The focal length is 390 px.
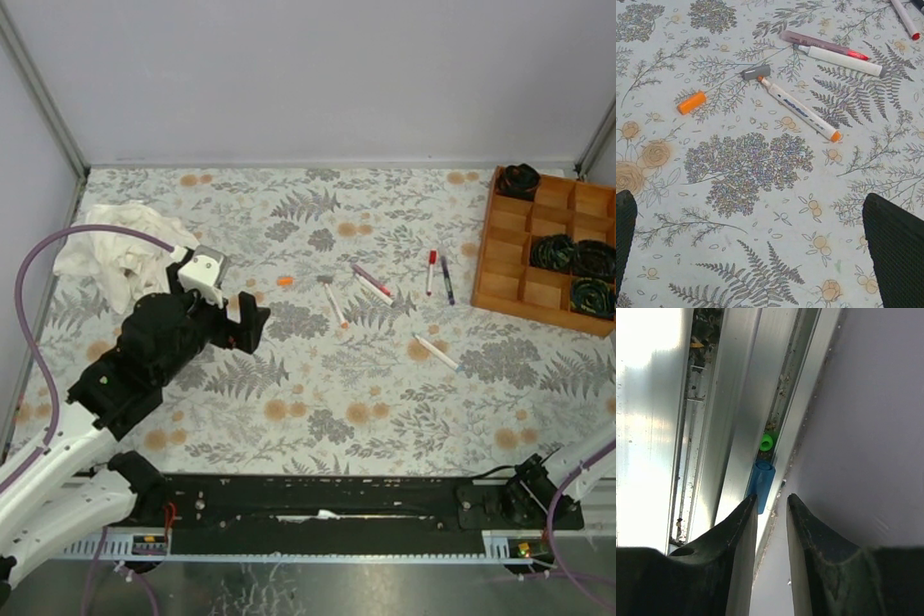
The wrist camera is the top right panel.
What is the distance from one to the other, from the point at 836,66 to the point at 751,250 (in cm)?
23.5

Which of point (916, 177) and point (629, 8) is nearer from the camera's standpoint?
point (916, 177)

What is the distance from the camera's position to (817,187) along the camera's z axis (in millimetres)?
398

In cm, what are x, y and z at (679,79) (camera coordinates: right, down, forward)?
(-10.1, -8.2, 43.2)

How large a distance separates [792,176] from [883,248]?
0.890 feet

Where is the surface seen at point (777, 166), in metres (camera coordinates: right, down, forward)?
(0.007, 0.013, 0.402)

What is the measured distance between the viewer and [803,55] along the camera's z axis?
0.464 metres

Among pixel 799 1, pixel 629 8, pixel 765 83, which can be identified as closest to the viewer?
pixel 765 83

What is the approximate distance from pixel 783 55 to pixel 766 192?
0.559 ft

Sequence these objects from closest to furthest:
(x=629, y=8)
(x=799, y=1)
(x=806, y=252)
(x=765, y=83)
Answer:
1. (x=806, y=252)
2. (x=765, y=83)
3. (x=629, y=8)
4. (x=799, y=1)

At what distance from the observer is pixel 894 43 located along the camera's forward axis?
0.487m

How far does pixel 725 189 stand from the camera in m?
0.386

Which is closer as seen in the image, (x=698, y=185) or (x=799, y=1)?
(x=698, y=185)

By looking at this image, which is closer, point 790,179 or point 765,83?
point 790,179

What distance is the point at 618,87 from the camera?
0.419 meters

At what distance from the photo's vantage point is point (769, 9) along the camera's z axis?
0.488 metres

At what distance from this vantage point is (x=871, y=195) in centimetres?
15.5

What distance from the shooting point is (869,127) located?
433 millimetres

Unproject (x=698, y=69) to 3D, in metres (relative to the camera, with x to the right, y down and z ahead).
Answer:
(-0.081, -0.095, 0.440)

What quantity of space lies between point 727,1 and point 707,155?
212 millimetres

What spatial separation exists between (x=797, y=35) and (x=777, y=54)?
3.3 centimetres

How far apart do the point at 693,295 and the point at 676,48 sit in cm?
27.0

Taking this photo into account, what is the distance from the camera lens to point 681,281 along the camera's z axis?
0.346 meters
